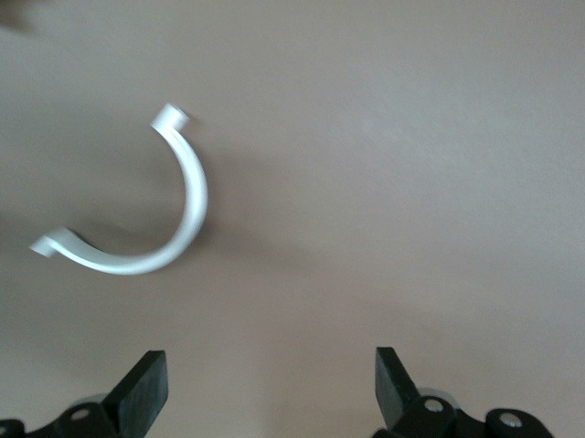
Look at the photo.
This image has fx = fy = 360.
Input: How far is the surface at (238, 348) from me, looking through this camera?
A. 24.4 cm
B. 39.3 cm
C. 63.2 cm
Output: B
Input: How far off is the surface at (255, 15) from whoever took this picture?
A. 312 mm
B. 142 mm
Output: A
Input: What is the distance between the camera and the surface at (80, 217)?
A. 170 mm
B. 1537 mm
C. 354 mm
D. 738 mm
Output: C
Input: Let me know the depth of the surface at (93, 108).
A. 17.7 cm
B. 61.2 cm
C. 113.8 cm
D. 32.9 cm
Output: D
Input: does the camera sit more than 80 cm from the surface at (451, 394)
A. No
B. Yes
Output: A
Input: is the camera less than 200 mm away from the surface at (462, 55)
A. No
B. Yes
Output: A
